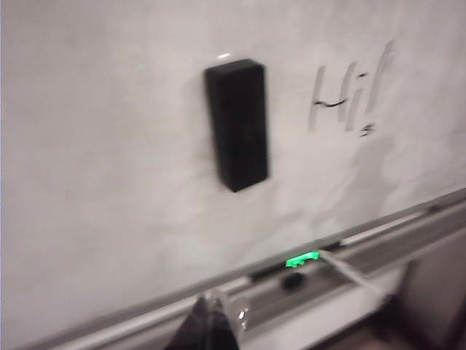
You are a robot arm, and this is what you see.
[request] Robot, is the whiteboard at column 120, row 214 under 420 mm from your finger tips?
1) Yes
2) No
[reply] 1
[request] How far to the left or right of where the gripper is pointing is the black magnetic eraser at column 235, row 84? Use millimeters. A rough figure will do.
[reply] 4 mm right
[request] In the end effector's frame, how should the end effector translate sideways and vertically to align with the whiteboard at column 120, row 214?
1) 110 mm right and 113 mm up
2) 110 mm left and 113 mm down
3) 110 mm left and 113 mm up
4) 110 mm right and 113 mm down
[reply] 2
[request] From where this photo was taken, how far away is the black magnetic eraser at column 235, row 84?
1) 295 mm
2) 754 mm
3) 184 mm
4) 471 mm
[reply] 1
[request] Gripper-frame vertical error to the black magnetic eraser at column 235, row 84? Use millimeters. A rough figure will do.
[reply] 8 mm up
